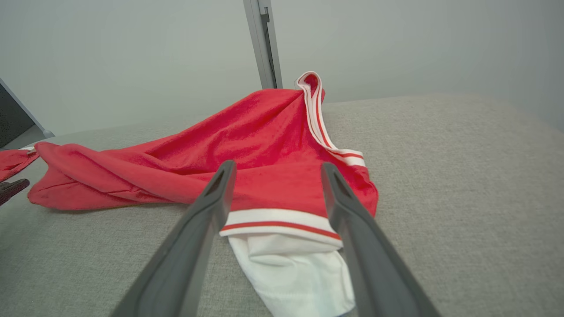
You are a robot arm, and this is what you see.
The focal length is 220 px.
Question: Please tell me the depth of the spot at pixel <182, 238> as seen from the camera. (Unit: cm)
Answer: Close to 6.7 centimeters.

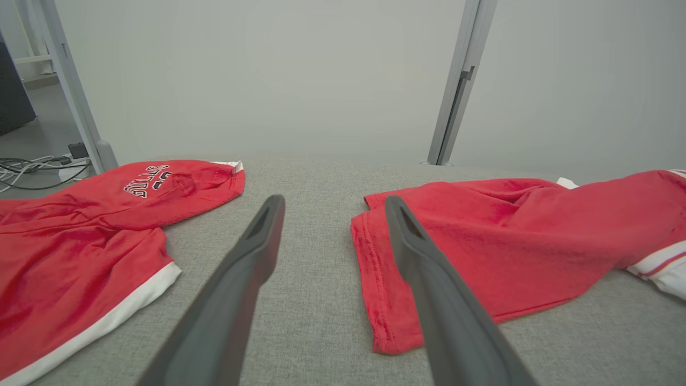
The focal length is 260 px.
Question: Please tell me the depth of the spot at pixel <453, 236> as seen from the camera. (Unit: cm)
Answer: Close to 22.3 centimeters.

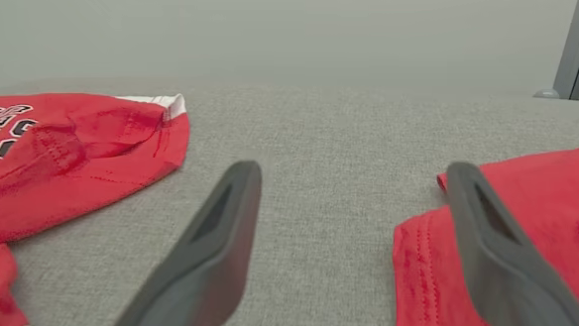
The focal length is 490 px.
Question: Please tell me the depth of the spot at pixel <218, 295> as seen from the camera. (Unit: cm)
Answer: Close to 7.9 centimeters.

